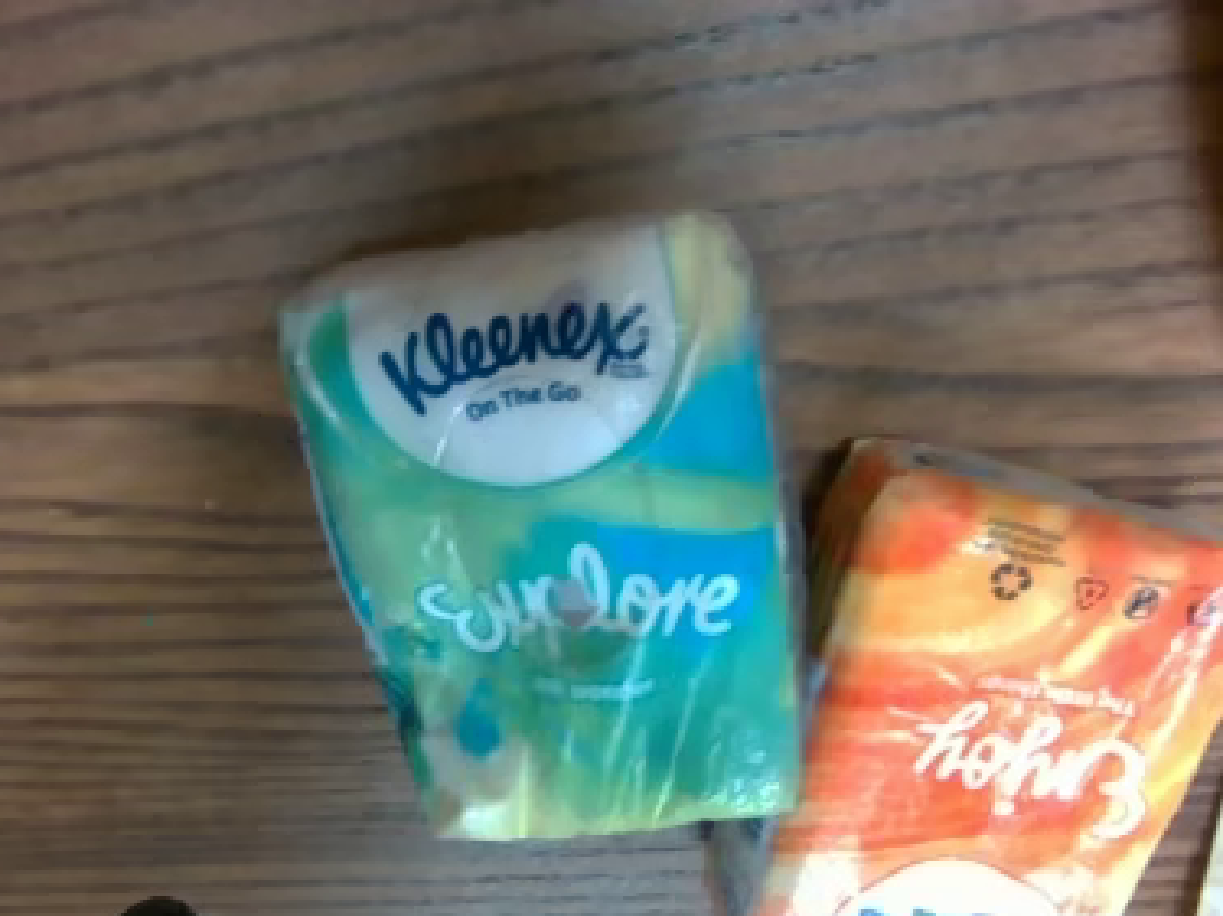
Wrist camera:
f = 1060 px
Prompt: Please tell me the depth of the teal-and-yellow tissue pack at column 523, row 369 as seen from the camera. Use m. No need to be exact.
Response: approximately 0.12 metres

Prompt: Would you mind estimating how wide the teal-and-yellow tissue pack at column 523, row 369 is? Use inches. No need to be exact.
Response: approximately 2 inches

